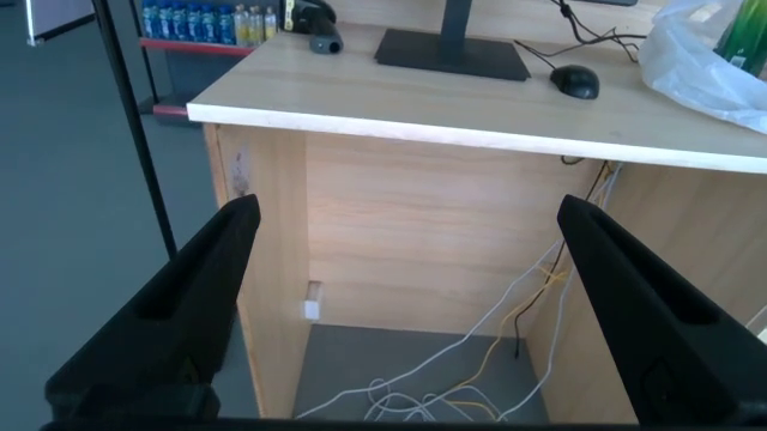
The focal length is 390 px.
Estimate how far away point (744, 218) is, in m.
0.607
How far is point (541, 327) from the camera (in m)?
1.201
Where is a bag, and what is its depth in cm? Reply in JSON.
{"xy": [686, 72], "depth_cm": 49.9}
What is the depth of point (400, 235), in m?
1.049
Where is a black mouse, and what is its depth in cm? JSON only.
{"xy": [573, 78], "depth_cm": 51.3}
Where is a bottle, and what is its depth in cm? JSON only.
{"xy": [222, 25], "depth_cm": 148.0}
